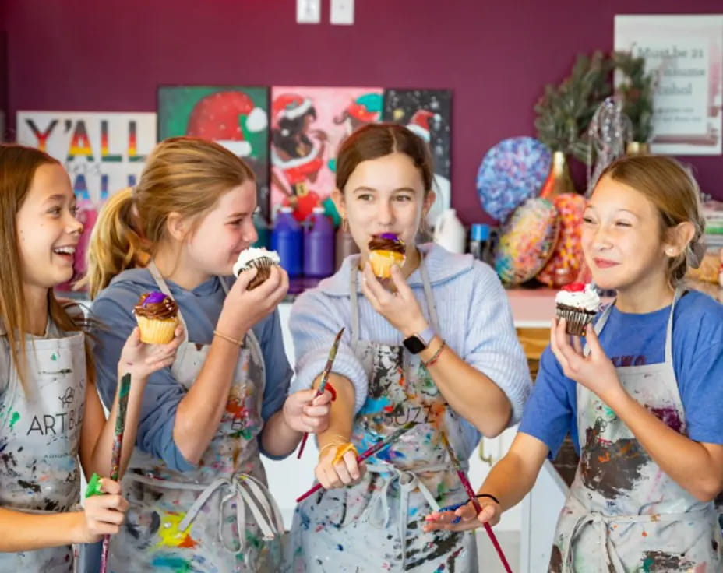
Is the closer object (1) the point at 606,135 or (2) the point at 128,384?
(2) the point at 128,384

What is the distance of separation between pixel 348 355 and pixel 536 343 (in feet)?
6.03

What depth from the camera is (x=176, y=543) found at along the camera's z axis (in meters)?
1.55

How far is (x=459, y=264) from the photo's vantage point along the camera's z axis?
1.74 m

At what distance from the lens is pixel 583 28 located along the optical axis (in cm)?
395

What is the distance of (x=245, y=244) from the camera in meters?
1.66

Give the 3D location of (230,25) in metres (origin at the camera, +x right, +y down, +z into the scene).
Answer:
(-0.52, -1.03, 3.92)

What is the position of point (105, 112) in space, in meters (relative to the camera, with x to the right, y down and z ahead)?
(-1.01, -0.69, 3.94)

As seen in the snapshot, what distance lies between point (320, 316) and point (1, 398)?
55 cm

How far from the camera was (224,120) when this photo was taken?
12.9 feet

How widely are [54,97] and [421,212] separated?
2665mm

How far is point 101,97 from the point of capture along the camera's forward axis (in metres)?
3.94

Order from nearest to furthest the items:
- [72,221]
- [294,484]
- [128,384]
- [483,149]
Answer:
[128,384], [72,221], [294,484], [483,149]

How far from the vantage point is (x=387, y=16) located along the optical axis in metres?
3.93

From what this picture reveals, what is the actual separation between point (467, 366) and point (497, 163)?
251 centimetres

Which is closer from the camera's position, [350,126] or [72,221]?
[72,221]

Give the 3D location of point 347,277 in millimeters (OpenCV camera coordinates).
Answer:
(-24, -16, 1746)

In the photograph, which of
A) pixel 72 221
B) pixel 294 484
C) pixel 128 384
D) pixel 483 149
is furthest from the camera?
pixel 483 149

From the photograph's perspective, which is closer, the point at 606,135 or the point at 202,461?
the point at 202,461

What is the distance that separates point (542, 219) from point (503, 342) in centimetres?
197

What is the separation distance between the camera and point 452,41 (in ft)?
13.0

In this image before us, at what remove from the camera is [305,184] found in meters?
3.98

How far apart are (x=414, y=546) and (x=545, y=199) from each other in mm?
2245
